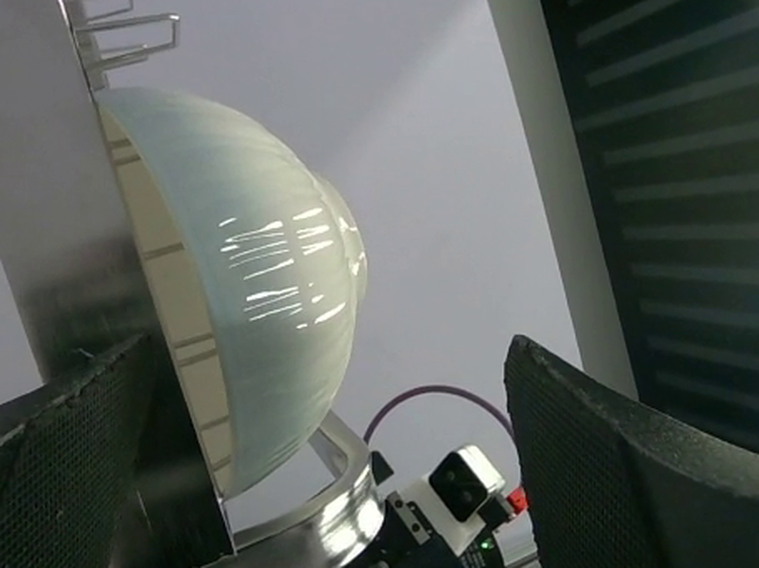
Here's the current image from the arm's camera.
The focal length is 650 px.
Q1. In this image, how far are the gripper's fingertips from the white bowl @ (249, 242)? A rough figure will do.
A1. The gap is 4 cm.

